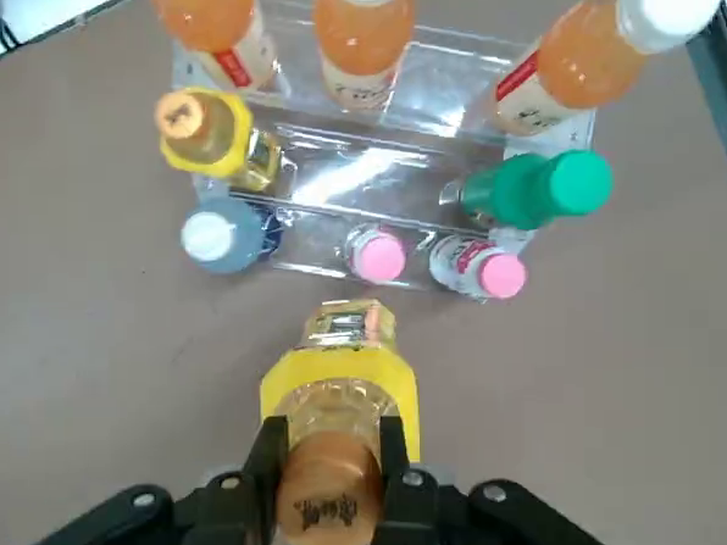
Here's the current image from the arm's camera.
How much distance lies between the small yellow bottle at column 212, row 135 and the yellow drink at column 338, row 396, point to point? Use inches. That's roughly 8.4 in.
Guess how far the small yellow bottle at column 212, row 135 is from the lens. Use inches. Around 12.1 in.
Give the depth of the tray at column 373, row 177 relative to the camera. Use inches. Close to 20.3 in.
